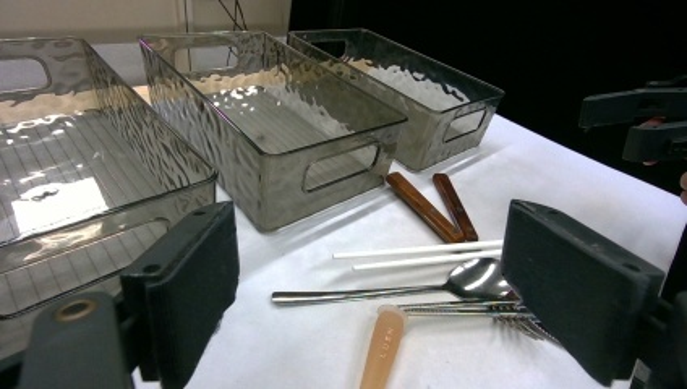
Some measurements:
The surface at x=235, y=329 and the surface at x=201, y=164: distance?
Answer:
0.105 metres
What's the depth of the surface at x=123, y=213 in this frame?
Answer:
0.177 metres
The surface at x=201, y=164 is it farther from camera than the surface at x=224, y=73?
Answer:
no
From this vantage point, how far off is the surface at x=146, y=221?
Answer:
0.190 metres
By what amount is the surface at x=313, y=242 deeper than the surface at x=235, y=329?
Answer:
0.069 metres
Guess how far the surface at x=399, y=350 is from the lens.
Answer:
0.226 metres
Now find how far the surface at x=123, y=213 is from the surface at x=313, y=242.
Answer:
0.143 metres
